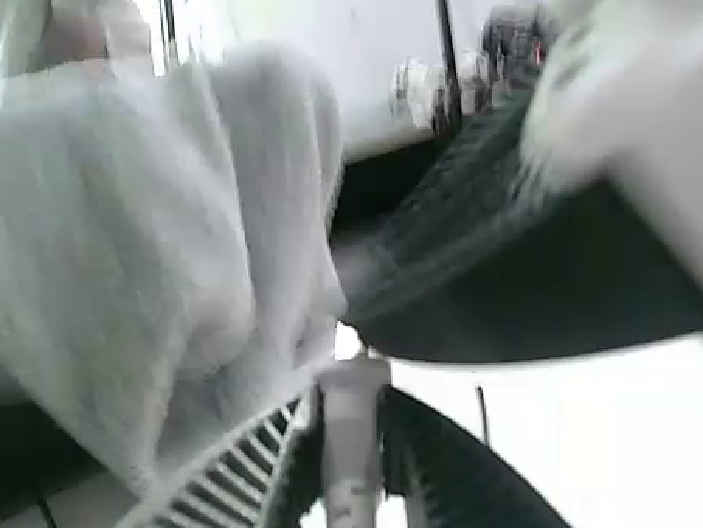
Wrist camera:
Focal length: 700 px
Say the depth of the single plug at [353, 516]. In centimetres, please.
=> 11.2
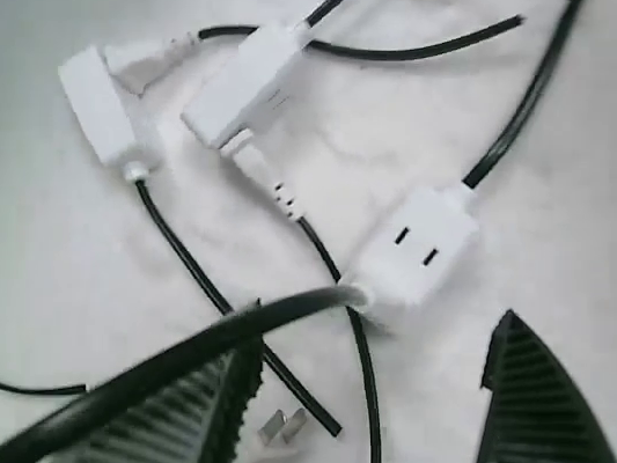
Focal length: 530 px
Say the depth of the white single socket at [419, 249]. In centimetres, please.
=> 18.0
